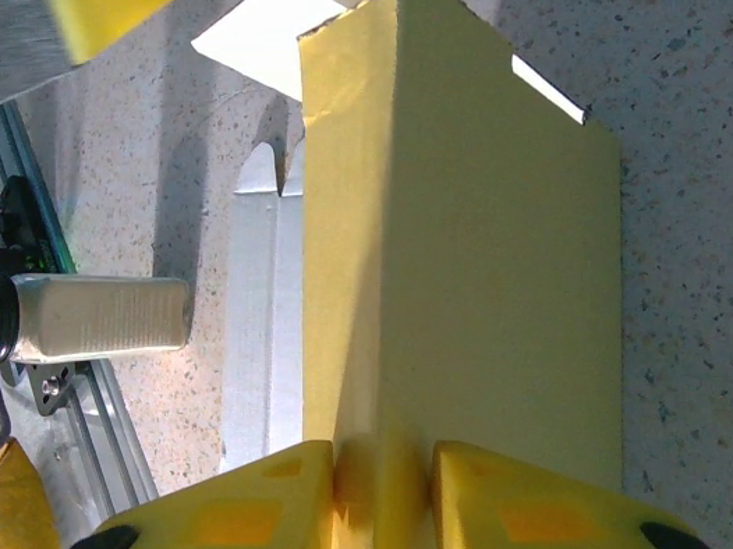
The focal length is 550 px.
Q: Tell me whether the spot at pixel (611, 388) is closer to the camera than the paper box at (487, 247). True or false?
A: False
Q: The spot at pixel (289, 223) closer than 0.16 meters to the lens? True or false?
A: False
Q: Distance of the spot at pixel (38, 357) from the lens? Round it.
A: The range from the camera to the spot at pixel (38, 357) is 0.26 meters.
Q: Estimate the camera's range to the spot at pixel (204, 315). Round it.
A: From where the picture was taken, the spot at pixel (204, 315) is about 0.32 meters away.
